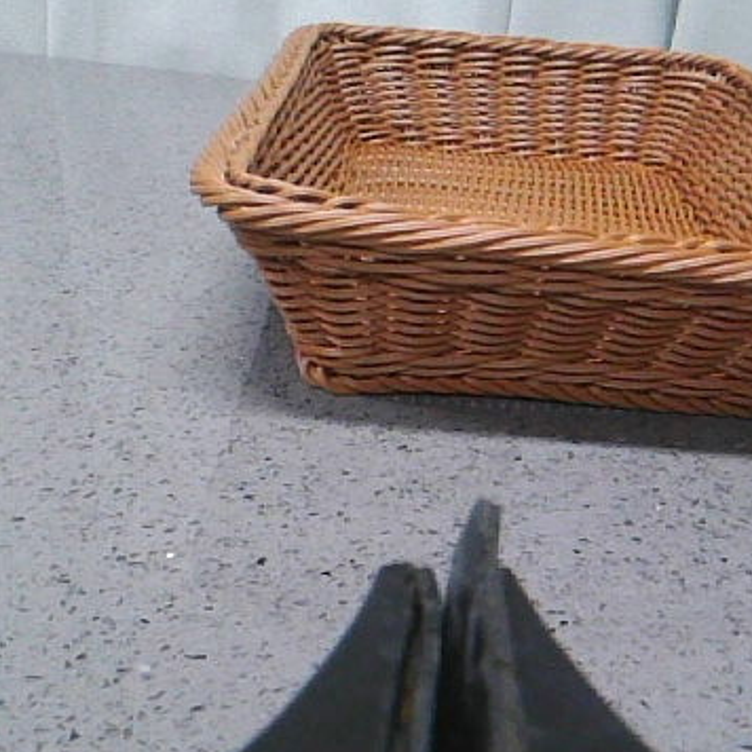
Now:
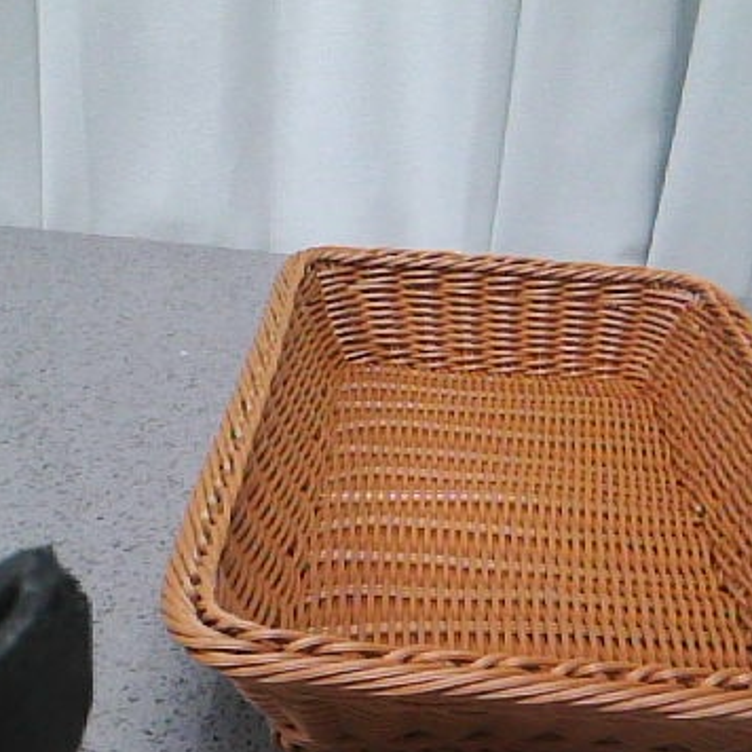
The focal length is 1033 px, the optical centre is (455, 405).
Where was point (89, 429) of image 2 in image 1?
[101, 180]
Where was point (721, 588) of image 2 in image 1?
hidden
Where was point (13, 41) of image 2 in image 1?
out of view
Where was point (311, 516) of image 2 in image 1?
hidden
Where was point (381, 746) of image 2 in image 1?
[414, 365]
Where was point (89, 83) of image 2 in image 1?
out of view
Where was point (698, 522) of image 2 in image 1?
hidden
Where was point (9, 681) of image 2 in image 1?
on the gripper
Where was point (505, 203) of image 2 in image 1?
[517, 30]
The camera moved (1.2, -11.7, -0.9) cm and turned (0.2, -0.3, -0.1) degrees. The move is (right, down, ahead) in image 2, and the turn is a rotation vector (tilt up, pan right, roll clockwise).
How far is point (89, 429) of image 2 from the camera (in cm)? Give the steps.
Same point in image 1: (101, 180)
Lens distortion: small
Without the rotation = (101, 180) rotated by (-0.2, 0.3, 0.1) degrees = (108, 184)
Disparity in y = 184 - 429 = -245 px
Pixels from centre = 184 - 405 = -221 px
Depth = (focal length · move down - pixels from centre · move ahead) / disparity = (1033 · (-11.7) - (-221) · (-0.9)) / (-245) = (-12086.1 - 198.9) / (-245) = -12285 / (-245) = 50.1 cm
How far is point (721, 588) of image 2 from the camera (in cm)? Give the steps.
Same point in image 1: hidden, so can't triangulate
Depth by eye ≈ 42.6 cm
